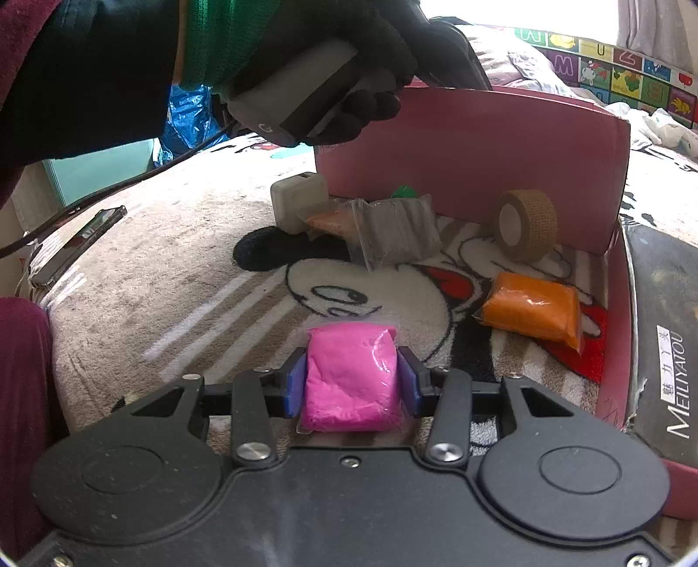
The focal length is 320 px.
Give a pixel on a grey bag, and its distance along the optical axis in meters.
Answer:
[397, 229], 0.202 meters

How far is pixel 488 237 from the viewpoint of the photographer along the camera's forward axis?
0.742 feet

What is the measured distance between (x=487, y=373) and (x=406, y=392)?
0.178 feet

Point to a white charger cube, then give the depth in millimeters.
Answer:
(299, 203), 248 millimeters

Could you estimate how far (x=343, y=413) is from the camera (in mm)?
105

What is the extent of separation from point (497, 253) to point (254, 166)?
14.99 inches

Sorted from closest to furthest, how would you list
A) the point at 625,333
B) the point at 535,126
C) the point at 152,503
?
the point at 152,503 → the point at 625,333 → the point at 535,126

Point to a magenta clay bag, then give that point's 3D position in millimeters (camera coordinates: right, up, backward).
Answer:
(350, 377), at (0, -34, -113)

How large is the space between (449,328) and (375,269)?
6.7cm

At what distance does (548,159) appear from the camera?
0.601 ft

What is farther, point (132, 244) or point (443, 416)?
point (132, 244)

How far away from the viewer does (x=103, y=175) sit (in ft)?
2.864

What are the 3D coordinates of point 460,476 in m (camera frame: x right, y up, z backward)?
(0.020, -0.036, -0.049)

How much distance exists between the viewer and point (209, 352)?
0.161 meters

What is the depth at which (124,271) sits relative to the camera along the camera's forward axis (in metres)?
0.243

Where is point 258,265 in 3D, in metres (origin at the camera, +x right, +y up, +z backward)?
(-0.066, 0.012, -0.224)

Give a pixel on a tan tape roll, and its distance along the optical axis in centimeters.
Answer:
[527, 225], 17.6 centimeters

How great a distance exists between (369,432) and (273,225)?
0.210m

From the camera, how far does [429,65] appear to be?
187 millimetres

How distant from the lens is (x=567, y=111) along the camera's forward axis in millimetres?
156

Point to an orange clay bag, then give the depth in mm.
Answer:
[534,311], 140 mm

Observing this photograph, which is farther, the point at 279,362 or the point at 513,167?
the point at 513,167
